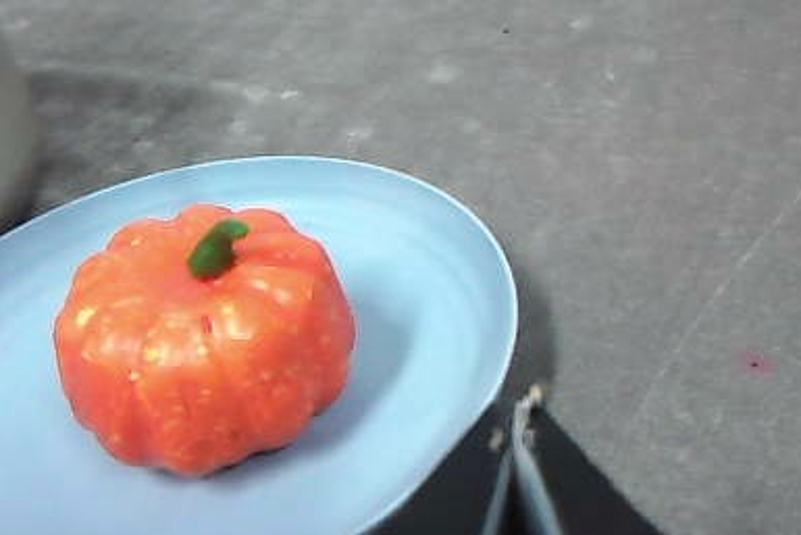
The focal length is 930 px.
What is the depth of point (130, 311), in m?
0.24
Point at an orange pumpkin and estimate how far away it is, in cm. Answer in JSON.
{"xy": [202, 334], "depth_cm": 24.1}
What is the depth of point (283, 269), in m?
0.26
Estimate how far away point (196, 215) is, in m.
0.28
